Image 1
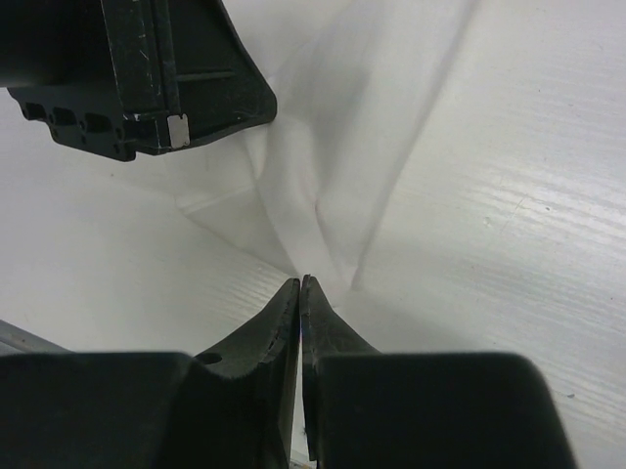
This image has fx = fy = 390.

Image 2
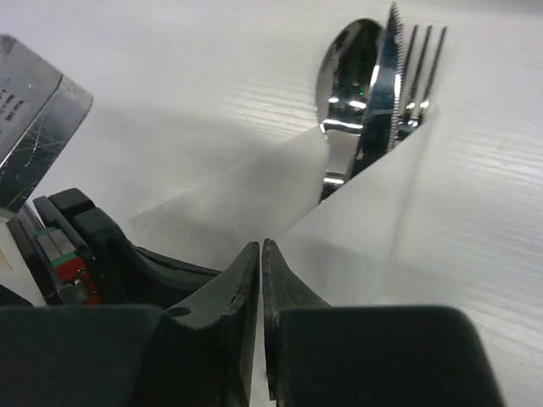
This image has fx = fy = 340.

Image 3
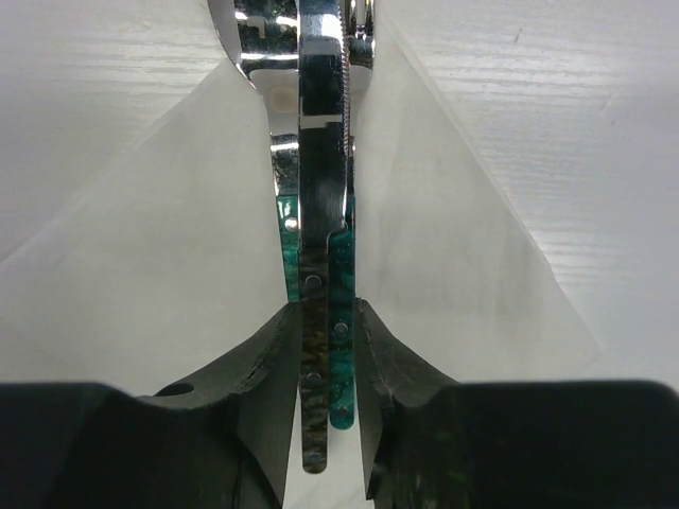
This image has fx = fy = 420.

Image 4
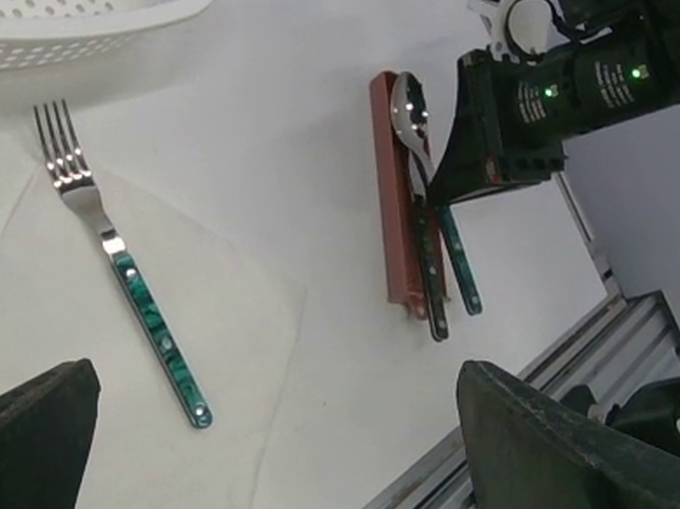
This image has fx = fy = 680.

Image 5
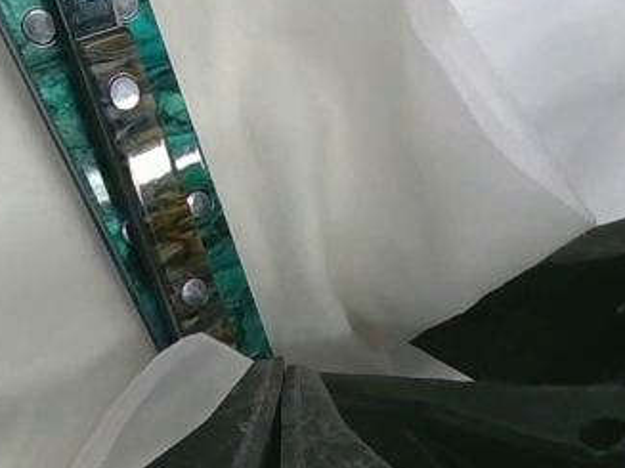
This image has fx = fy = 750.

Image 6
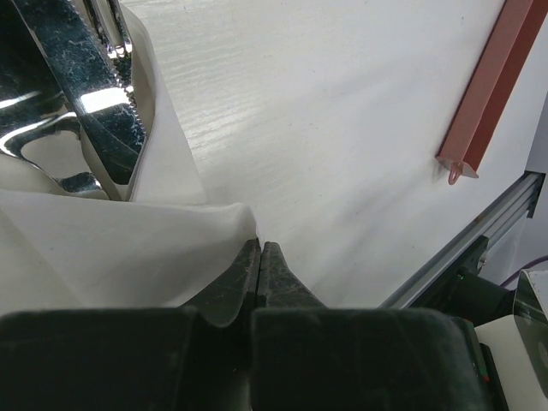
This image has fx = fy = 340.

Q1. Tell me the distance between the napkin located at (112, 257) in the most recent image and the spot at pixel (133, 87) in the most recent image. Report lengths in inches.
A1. 2.6 inches

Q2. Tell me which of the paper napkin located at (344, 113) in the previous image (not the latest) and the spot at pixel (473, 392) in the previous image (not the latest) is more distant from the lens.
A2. The paper napkin located at (344, 113) in the previous image (not the latest)

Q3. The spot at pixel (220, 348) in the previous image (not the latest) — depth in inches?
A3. 7.0 inches

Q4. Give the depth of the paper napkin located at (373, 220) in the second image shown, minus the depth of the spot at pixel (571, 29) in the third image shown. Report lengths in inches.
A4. 1.5 inches

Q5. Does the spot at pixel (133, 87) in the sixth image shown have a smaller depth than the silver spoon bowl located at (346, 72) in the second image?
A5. Yep

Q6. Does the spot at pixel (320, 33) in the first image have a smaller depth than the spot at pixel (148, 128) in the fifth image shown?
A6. Nope

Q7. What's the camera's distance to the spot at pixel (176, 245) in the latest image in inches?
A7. 5.8 inches

